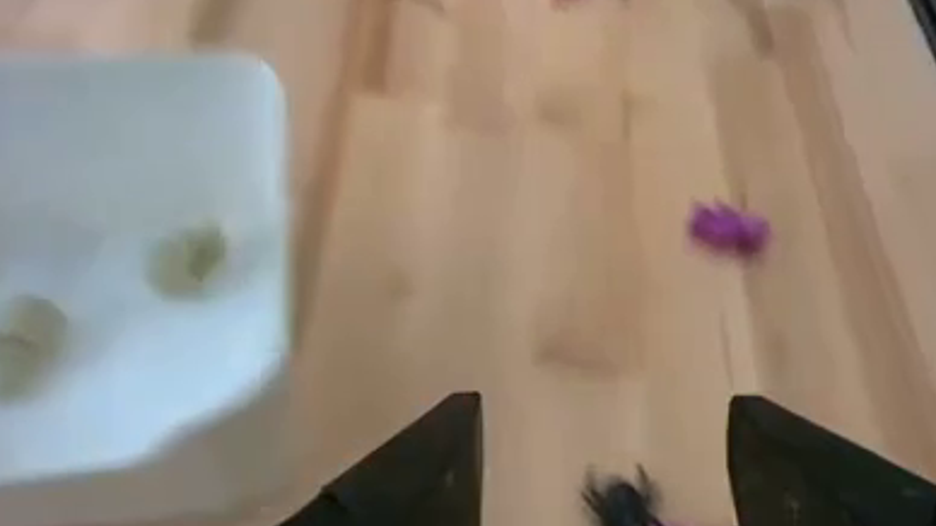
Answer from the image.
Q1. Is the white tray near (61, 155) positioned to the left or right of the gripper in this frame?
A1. Left

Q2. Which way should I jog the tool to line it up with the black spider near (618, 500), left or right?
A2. Right

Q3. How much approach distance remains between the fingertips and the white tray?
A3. 17.9 cm

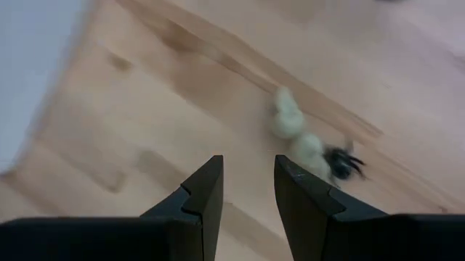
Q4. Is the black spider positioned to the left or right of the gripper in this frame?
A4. Right

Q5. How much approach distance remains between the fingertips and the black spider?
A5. 4.4 cm

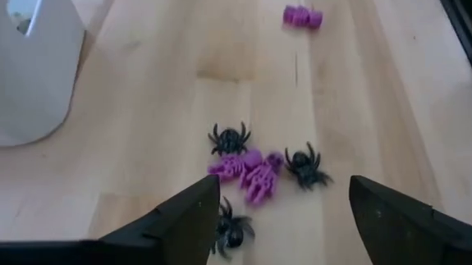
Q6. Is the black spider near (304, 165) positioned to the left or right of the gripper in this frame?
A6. Right

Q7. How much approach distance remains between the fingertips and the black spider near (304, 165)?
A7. 5.6 cm

